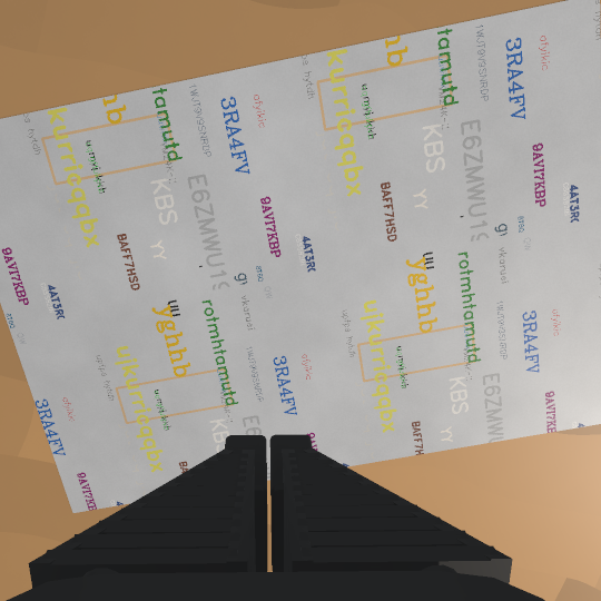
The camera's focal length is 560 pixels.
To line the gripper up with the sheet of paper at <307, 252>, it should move 2.0 cm to the right and 1.1 cm up.
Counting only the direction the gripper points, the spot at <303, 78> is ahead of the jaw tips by 16.9 cm.
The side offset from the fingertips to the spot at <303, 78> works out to 1.6 cm to the right.
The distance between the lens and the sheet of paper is 27.1 cm.
